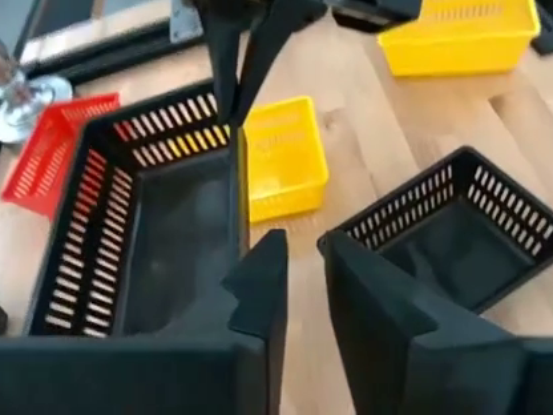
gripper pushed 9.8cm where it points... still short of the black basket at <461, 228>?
Yes.
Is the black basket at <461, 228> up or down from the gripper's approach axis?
Down.
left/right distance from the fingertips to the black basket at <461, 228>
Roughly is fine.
Right 0.16m.
